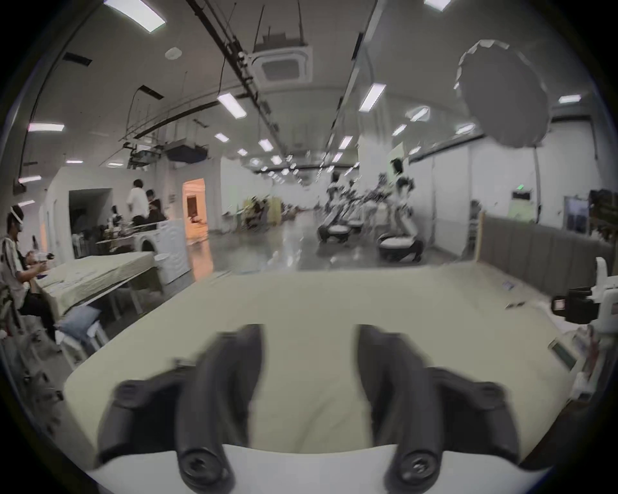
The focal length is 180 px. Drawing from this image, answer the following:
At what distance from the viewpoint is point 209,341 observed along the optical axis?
1.560 feet

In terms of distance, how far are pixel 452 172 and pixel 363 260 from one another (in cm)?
216.9

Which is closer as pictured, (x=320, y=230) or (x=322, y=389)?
(x=322, y=389)

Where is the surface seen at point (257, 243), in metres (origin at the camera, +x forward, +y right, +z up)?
(4.633, -1.361, 0.122)

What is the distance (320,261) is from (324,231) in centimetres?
121.6

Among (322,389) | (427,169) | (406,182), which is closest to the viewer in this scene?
(322,389)

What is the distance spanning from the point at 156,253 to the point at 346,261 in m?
2.714

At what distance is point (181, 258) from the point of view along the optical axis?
228.0 cm

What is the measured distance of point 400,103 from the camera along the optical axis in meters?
5.146

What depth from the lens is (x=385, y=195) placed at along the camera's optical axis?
7.491 ft

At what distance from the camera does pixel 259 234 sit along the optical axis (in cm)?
590.2

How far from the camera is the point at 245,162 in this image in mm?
7349

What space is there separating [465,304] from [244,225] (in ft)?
23.349

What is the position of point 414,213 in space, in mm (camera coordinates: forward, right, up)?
(3754, 2435, 812)

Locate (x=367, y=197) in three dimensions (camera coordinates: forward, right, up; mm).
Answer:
(2725, 920, 790)

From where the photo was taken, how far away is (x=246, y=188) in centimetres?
754.2

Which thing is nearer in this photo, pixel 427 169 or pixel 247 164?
pixel 427 169

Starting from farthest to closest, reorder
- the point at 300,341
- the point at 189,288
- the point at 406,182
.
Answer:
the point at 406,182 > the point at 189,288 > the point at 300,341

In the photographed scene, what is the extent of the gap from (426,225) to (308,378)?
3.926m

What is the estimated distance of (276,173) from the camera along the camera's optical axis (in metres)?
7.568

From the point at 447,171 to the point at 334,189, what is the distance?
2.284 m

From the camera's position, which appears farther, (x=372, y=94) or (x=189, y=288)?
(x=372, y=94)

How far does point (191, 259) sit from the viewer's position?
3.316 metres
